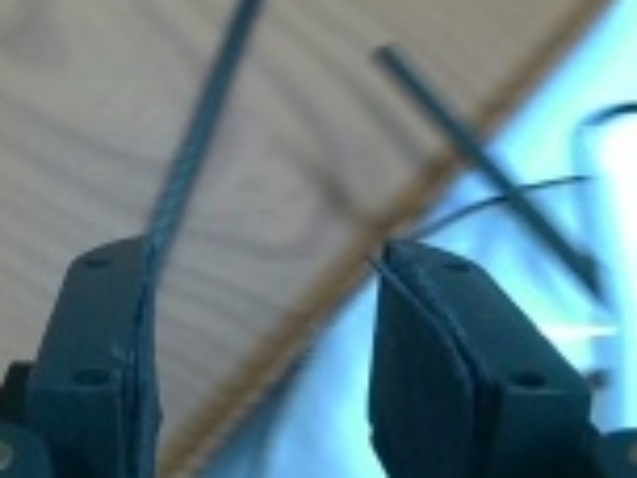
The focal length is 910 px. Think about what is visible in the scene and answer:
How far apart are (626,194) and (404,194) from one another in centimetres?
9.8

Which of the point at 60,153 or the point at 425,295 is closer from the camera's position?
the point at 425,295

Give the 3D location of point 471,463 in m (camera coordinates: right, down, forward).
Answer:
(0.013, 0.019, 0.079)

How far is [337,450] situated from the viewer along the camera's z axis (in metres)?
0.171

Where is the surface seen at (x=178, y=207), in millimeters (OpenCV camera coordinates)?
(-32, -7, 203)

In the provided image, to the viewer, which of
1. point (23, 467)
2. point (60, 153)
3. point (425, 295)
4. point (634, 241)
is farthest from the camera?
point (60, 153)

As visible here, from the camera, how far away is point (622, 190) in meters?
0.122

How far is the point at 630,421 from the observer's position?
12.3 centimetres

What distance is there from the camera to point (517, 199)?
7.42 inches

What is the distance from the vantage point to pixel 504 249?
19.4 centimetres

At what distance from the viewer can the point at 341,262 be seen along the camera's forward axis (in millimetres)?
207

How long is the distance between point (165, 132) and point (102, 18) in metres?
0.035

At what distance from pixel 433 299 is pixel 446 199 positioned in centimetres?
12.8

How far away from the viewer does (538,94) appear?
24.3cm

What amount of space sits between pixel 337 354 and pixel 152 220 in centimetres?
5.6

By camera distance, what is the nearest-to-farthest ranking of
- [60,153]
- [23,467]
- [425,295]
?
[23,467], [425,295], [60,153]

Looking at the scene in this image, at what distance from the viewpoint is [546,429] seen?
0.077 meters

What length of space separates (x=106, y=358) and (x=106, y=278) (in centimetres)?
1.7

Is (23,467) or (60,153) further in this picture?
(60,153)

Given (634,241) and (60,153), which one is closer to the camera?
(634,241)

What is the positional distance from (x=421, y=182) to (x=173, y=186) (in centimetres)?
5.8

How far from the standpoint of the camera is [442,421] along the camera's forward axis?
8.5 centimetres

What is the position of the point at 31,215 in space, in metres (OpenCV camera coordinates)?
(-0.063, -0.005, 0.194)
